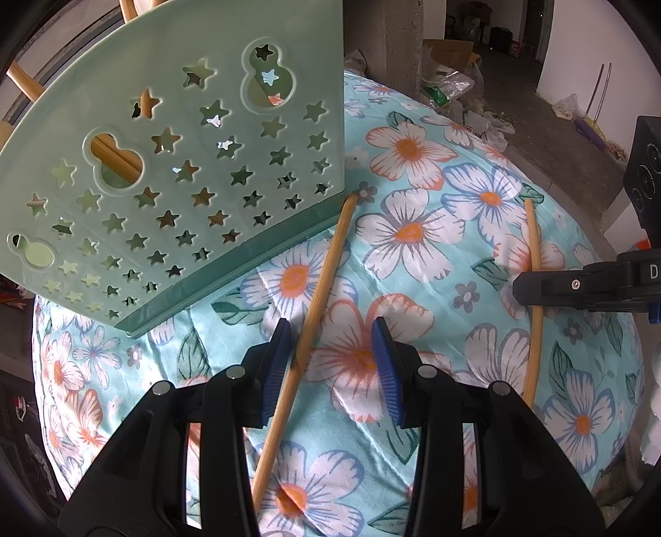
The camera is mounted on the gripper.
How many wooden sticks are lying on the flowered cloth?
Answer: Two sticks.
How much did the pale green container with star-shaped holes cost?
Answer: The photo can't tell its price.
Can you tell how far the green utensil holder seen at (174, 165) is from the camera?
Answer: 3 in.
Estimate the distance from the camera to the floral cloth seen at (413, 231).
Answer: 6 in.
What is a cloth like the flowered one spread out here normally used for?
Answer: It is normally used to cover and protect a surface such as a table.
